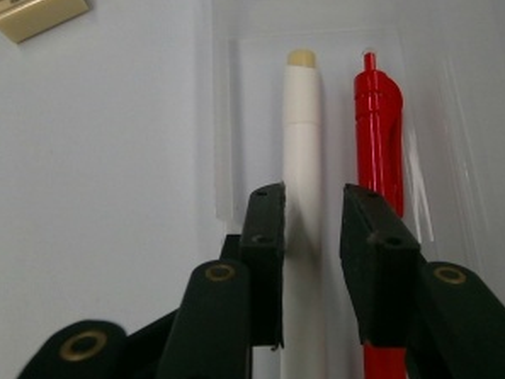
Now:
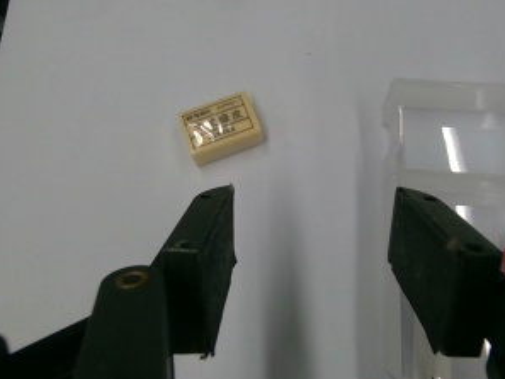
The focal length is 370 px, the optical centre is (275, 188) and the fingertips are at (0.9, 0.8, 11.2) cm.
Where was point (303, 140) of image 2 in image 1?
[136, 0]
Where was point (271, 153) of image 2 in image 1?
[101, 20]
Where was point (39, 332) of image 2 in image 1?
out of view
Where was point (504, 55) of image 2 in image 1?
out of view
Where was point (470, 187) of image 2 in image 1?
[318, 15]
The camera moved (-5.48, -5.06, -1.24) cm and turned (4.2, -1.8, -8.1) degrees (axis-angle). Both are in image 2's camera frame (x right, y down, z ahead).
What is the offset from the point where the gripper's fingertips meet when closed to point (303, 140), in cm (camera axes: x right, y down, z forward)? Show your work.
Match in image 1: (136, 0)
Lens distortion: small
Without the rotation = (136, 0) rotated by (-4.2, 1.8, 8.1) degrees = (178, 19)
Parallax in x = 178 - 303 = -125 px
Pixels from centre = 178 - 275 = -97 px
Depth = (focal length * move right - pixels from centre * move ahead) / parallax = (370 * (-5.48) - (-97) * (-1.24)) / (-125) = (-2027.6 - 120.28) / (-125) = -2147.88 / (-125) = 17.2 cm
Right of the camera = (x - centre x) * depth / focal length = (303 - 275) * 17.2 / 370 = 1.3 cm
Down from the camera = (y - centre y) * depth / focal length = (140 - 188) * 17.2 / 370 = -2.2 cm
Offset = (right, down, depth) - fingertips = (1.3, -2.2, 17.2) - (0.9, 0.8, 11.2) = (0.4, -3.0, 6.0) cm
Would closing now pinch that exact spot? no
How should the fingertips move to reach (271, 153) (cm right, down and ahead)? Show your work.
Match in image 1: (101, 20)
Lens distortion: small
Without the rotation = (101, 20) rotated by (-4.2, 1.8, 8.1) degrees = (142, 33)
Parallax in x = 142 - 271 = -129 px
Pixels from centre = 142 - 275 = -133 px
Depth = (focal length * move right - pixels from centre * move ahead) / parallax = (370 * (-5.48) - (-133) * (-1.24)) / (-129) = (-2027.6 - 164.92) / (-129) = -2192.52 / (-129) = 17.0 cm
Right of the camera = (x - centre x) * depth / focal length = (271 - 275) * 17.0 / 370 = -0.2 cm
Down from the camera = (y - centre y) * depth / focal length = (153 - 188) * 17.0 / 370 = -1.6 cm
Offset = (right, down, depth) - fingertips = (-0.2, -1.6, 17.0) - (0.9, 0.8, 11.2) = (-1.1, -2.4, 5.8) cm
Would closing now pinch that exact spot? no
